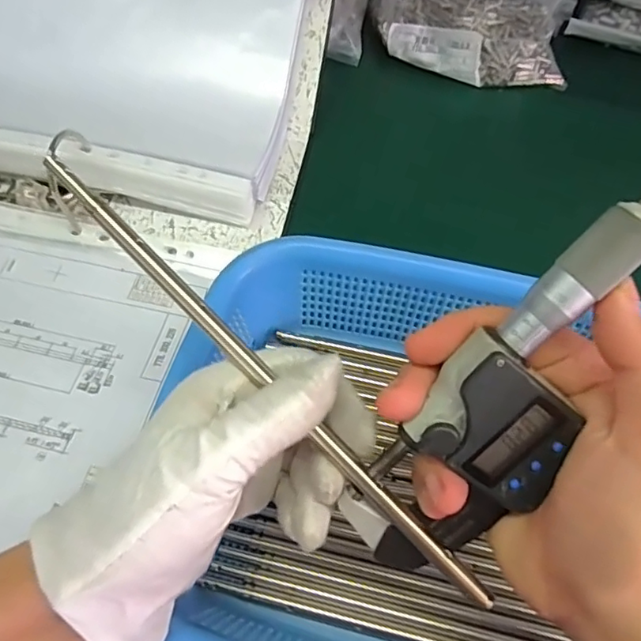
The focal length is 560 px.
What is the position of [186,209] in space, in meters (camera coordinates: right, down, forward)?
(-0.093, -0.077, 0.393)

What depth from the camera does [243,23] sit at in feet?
1.399

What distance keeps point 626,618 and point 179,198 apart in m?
0.340

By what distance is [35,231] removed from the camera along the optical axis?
39.3cm

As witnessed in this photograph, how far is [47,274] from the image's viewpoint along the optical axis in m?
0.378

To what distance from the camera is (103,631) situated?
181 millimetres

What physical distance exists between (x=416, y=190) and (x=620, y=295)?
0.407 m

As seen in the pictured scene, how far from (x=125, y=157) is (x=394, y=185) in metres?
0.274

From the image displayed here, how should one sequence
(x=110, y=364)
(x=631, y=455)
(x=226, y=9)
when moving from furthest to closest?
1. (x=226, y=9)
2. (x=110, y=364)
3. (x=631, y=455)

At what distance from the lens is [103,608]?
0.182 metres

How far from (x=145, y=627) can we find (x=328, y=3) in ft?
1.424

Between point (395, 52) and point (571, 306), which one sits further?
point (395, 52)

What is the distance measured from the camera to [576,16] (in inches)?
18.93

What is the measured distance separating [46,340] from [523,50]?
42.2cm

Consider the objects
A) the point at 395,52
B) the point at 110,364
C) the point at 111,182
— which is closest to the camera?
the point at 110,364

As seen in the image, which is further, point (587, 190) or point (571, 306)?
point (587, 190)

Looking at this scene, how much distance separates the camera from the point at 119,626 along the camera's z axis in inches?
7.31

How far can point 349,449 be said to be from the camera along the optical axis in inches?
8.11

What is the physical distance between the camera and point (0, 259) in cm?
38.0

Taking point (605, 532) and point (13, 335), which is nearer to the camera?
point (605, 532)

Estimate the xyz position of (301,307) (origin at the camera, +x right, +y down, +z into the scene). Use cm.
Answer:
(-1.2, -0.8, 34.1)

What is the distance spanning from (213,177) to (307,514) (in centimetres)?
24.6

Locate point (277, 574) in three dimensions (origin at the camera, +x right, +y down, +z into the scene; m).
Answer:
(-0.022, 0.128, 0.284)
